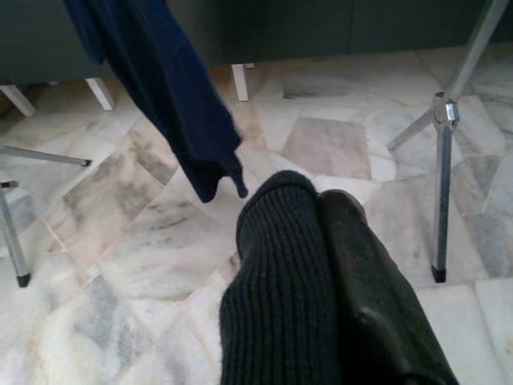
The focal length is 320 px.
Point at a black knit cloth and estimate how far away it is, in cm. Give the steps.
Location: (280, 277)
Edge pixels: (234, 279), (331, 277)
Apparent span = sqrt((331 - 234)**2 + (279 - 277)**2) = 97 px
Actual span ~ 1.9 cm
Depth = focal length * actual span / apparent span = 320 * 1.9 / 97 = 6.3 cm
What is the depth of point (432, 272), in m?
0.747
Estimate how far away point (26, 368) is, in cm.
75.9
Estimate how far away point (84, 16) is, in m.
0.523
